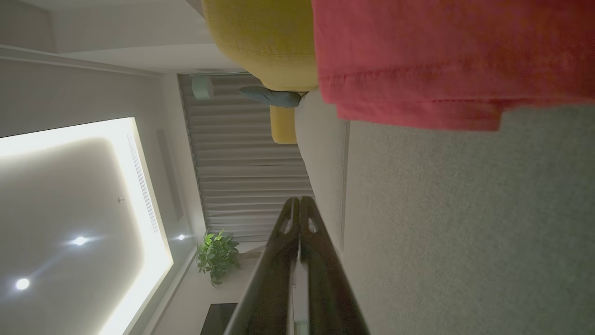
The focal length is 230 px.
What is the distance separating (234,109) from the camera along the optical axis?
3.64 m

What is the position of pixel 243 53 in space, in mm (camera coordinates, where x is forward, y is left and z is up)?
(508, 121, 297)

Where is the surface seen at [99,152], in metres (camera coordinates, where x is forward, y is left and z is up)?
(2.325, 2.069, 0.346)

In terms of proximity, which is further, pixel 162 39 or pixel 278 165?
pixel 278 165

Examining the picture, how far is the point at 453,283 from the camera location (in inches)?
6.29

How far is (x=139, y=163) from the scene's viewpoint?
2868mm

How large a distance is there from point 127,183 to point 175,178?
3.748 ft

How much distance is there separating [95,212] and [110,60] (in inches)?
58.55

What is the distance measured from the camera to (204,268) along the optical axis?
3.60 meters

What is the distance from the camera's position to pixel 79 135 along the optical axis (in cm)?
205.9

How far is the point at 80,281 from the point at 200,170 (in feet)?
7.48

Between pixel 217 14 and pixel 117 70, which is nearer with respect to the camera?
pixel 217 14

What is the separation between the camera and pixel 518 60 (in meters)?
0.08

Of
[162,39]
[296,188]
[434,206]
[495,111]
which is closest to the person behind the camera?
[495,111]

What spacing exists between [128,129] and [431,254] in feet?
11.32

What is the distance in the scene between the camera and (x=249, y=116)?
145.24 inches

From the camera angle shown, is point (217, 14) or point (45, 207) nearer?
point (217, 14)

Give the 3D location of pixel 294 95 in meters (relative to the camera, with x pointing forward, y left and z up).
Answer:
(1.820, 0.027, 0.724)

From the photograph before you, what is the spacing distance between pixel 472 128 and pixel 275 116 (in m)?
2.85

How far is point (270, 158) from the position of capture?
3.95 m

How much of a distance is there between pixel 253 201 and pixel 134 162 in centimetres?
193.3

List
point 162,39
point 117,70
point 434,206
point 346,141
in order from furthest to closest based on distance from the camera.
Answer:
point 117,70 → point 162,39 → point 346,141 → point 434,206

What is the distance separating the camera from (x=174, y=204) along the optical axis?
384.6cm
